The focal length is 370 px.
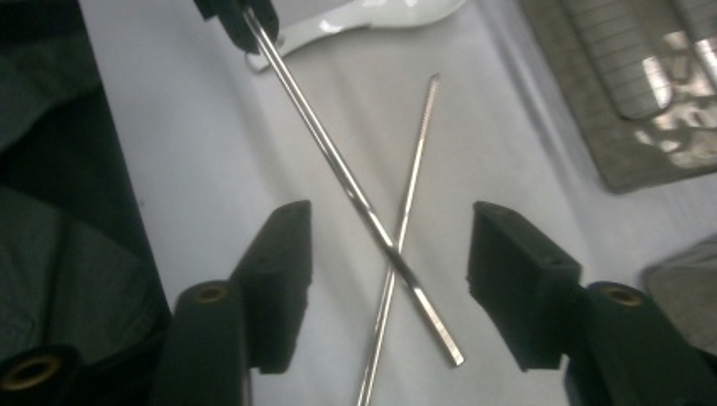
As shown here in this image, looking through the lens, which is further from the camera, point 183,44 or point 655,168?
point 183,44

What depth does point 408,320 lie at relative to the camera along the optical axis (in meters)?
0.190

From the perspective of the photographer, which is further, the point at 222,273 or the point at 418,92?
the point at 418,92

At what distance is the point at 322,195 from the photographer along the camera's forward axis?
0.641 ft

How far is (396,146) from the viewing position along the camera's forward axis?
0.669 feet

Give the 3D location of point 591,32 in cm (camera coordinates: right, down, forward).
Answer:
(11.7, -8.6, 18.4)

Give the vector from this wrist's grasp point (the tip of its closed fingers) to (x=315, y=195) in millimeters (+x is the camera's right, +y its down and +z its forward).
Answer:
(-31, -11, 83)

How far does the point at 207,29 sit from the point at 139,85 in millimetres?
48

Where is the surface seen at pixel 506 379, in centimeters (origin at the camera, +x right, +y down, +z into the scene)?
(7.7, 9.2, 19.0)

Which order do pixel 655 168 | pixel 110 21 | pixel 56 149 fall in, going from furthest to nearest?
pixel 56 149, pixel 110 21, pixel 655 168

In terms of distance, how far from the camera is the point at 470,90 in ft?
0.703

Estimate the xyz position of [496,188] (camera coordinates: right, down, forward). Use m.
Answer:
(0.078, -0.008, 0.206)

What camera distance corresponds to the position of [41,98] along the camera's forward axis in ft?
0.741

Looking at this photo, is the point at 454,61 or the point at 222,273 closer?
the point at 222,273

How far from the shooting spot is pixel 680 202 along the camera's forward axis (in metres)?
0.216

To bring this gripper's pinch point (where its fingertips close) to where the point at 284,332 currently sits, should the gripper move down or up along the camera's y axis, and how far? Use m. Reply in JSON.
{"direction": "down", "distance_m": 0.019}

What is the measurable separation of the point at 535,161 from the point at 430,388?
0.451 ft

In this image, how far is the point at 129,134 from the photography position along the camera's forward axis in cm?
18.9

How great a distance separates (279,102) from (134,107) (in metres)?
0.076

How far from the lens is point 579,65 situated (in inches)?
7.75

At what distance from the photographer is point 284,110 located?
20.0cm

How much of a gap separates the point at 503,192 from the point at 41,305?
0.888ft

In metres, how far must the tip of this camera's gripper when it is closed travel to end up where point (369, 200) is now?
0.084

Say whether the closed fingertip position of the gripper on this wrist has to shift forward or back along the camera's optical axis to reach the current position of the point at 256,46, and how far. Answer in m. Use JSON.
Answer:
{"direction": "forward", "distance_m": 0.041}

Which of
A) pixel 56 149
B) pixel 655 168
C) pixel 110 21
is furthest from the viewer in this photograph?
pixel 56 149

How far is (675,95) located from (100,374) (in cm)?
21.8

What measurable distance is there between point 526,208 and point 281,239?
167 mm
